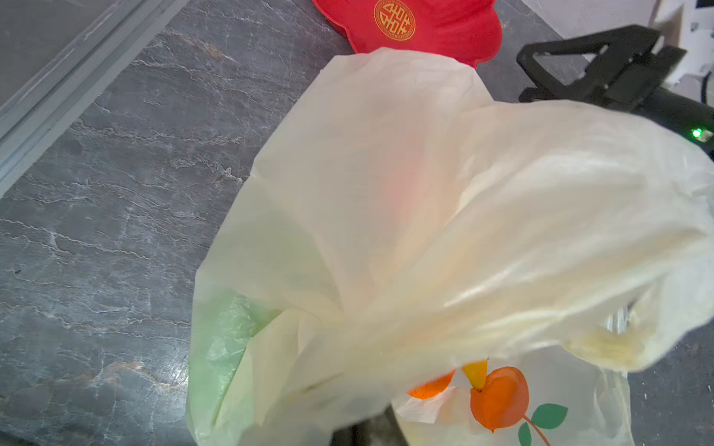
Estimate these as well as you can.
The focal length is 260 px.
* **nearer of pixel (64, 78) and pixel (355, 6):** pixel (64, 78)
* **distance from camera to pixel (116, 353) (mm):** 212
* **pixel (367, 38) distance from lens (mm):** 319
* **real distance pixel (49, 142) to pixel (116, 353) (mm):** 174
* **estimated depth of pixel (74, 307) (mm):** 207
* **estimated 3D distance, pixel (355, 6) to pixel (74, 307) (mm):** 405
* **pixel (49, 142) depth (from camera) (mm):** 215
